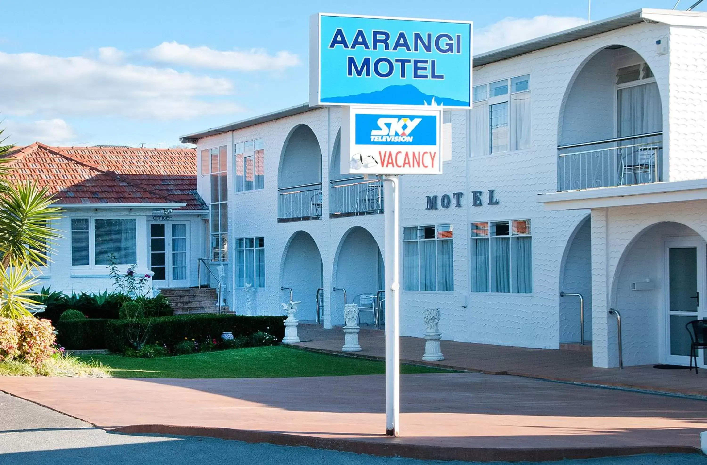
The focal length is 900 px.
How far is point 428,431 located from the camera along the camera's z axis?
8.87 metres

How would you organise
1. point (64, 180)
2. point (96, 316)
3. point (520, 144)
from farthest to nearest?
1. point (64, 180)
2. point (96, 316)
3. point (520, 144)

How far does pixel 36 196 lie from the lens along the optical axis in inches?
607

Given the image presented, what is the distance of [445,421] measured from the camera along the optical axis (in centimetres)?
973

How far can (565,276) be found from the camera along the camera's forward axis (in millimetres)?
18766

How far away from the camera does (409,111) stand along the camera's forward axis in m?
8.54

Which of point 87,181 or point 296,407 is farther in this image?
point 87,181

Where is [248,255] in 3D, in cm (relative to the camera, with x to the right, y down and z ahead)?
(-357, 78, 3072)

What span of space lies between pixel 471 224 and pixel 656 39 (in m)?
6.47

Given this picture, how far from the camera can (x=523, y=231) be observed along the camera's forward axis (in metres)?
19.7

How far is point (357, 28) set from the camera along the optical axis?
8.41 meters

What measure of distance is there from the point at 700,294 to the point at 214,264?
20.0 m

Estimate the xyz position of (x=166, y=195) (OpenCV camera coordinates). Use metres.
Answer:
(-6.30, -1.24, 30.34)

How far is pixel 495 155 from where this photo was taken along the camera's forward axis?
20.2 metres

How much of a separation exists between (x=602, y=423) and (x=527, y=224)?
10040mm

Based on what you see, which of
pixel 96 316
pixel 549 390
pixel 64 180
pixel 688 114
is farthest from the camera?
pixel 64 180

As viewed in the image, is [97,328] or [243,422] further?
[97,328]

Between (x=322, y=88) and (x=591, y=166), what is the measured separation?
11048 mm

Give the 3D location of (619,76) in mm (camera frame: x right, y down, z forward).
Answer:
(5590, -3266, 18953)

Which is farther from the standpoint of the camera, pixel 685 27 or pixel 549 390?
pixel 685 27

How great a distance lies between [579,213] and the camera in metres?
18.1

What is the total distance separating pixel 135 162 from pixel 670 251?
23.5 m

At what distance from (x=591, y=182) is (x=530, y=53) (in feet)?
10.4
